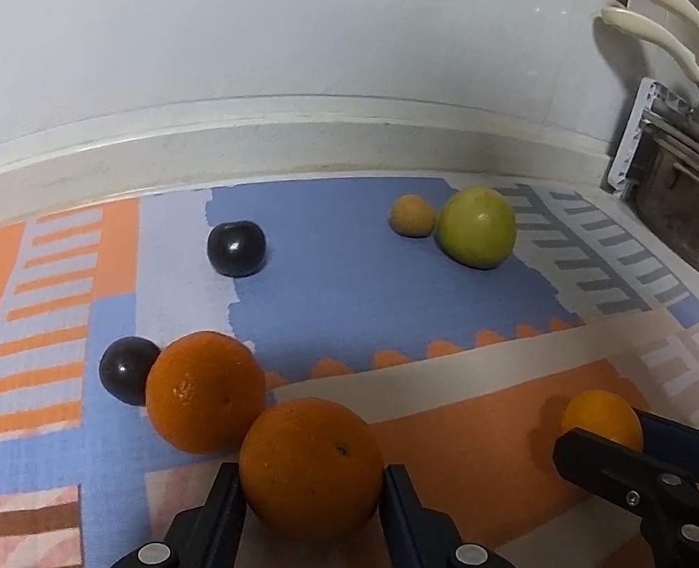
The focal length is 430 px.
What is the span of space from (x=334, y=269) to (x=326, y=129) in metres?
0.15

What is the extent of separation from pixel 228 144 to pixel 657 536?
33.1 cm

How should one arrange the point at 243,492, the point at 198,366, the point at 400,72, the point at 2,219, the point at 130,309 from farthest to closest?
the point at 400,72 > the point at 2,219 > the point at 130,309 > the point at 198,366 > the point at 243,492

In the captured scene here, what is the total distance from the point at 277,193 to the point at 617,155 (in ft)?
1.39

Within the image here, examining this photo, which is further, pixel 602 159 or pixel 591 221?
pixel 602 159

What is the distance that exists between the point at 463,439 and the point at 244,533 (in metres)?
0.09

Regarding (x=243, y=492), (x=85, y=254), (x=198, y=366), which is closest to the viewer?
(x=243, y=492)

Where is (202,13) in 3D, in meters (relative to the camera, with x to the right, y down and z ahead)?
(-0.096, -0.199, 0.246)

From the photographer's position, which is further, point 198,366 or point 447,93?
point 447,93

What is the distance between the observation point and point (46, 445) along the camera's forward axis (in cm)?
12.2

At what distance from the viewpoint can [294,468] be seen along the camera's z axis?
8.8 cm

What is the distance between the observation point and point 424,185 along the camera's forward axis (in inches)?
13.18

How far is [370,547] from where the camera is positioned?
0.11m

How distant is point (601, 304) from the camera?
253 mm

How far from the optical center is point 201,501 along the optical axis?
119mm

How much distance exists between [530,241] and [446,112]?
15.0 centimetres

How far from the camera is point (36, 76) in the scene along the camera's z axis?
0.712ft

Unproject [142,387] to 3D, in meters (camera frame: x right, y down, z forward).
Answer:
(-0.075, 0.035, 0.137)

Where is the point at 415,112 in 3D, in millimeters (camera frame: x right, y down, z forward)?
(60, -155, 357)

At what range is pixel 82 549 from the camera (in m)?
0.10

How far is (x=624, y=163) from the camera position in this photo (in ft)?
1.44

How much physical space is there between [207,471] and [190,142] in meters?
0.24

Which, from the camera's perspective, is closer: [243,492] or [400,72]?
[243,492]
